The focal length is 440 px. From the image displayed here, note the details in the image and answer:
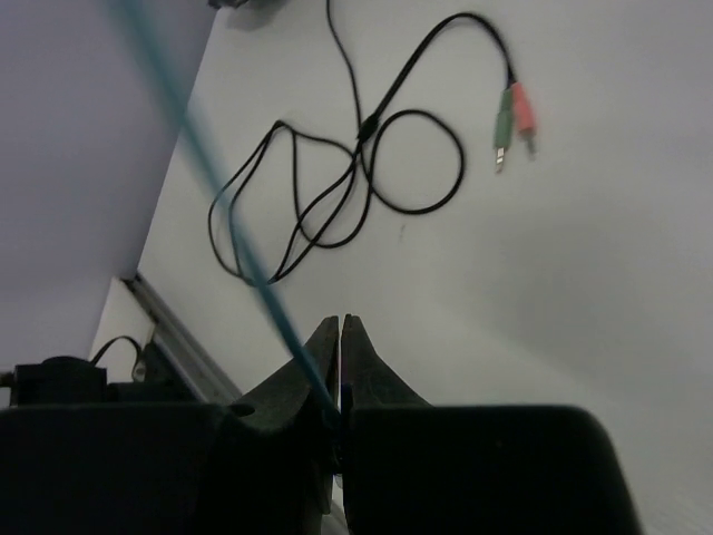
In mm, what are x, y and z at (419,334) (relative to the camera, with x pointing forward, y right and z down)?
(270, 37, 39)

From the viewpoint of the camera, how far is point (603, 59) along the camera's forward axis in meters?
0.218

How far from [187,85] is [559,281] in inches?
22.79

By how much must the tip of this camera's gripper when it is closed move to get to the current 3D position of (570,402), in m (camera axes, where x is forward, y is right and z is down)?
(0.055, 0.104, 0.042)

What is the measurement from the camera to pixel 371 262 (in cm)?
30.7

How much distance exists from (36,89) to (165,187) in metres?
0.183

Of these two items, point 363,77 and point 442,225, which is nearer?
point 442,225

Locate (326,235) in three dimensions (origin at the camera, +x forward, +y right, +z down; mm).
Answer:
(343, -25, -27)

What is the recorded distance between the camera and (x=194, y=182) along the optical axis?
526 mm

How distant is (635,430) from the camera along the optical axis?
0.185 m

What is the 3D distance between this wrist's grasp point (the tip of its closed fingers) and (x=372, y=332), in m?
0.150

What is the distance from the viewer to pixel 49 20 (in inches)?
20.32

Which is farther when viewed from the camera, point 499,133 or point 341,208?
point 341,208

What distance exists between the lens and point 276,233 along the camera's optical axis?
0.391m

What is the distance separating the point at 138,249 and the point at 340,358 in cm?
65.9

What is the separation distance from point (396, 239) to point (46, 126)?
1.691 feet

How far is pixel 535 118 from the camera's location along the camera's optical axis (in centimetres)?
23.8

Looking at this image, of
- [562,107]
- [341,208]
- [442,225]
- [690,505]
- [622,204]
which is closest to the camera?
[690,505]

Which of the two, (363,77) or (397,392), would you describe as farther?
(363,77)

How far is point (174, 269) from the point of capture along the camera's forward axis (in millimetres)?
527

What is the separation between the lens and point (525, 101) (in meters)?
0.239

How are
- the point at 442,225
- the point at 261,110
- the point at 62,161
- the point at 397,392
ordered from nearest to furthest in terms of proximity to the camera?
1. the point at 397,392
2. the point at 442,225
3. the point at 261,110
4. the point at 62,161

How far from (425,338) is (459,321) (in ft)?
0.084

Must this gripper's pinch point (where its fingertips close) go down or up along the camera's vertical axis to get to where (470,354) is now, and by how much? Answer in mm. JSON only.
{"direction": "down", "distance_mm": 27}

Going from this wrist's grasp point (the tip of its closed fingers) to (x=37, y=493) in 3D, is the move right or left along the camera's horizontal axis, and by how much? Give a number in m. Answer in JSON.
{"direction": "left", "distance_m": 0.017}

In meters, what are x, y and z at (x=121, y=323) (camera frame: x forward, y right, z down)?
(0.612, -0.331, 0.074)

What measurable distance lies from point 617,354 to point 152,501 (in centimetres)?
21.0
